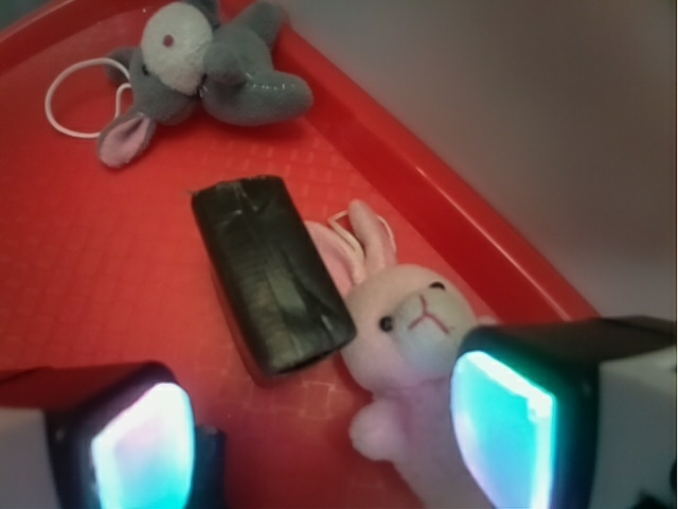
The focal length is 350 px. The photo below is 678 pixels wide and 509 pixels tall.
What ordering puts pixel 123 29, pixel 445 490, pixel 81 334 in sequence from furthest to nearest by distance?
pixel 123 29 > pixel 81 334 > pixel 445 490

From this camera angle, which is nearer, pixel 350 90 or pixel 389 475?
pixel 389 475

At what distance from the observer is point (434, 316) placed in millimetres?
77

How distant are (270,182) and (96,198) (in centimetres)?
8.1

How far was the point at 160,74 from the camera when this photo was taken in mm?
116

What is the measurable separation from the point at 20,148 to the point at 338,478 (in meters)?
0.168

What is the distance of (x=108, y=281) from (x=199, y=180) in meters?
0.048

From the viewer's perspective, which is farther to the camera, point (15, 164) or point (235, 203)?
point (15, 164)

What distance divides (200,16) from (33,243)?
0.322 feet

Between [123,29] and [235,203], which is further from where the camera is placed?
[123,29]

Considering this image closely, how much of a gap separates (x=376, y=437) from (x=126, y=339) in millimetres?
79

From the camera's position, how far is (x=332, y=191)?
137 millimetres

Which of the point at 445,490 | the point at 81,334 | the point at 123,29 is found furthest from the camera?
the point at 123,29

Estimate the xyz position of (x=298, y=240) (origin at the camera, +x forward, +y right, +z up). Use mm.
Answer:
(78, -5, 4)

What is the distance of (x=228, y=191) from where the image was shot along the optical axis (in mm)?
81

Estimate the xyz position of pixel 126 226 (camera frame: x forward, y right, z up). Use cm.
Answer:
(12.1, -6.9, 1.2)

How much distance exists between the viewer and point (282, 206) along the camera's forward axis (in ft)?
0.267

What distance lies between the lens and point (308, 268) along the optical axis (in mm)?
75

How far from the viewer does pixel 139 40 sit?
162mm

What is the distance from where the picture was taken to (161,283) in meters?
0.114

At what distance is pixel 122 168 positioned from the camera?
130 millimetres

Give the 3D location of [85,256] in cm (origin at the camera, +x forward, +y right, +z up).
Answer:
(11.5, -8.0, 0.1)

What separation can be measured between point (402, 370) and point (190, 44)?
121 millimetres
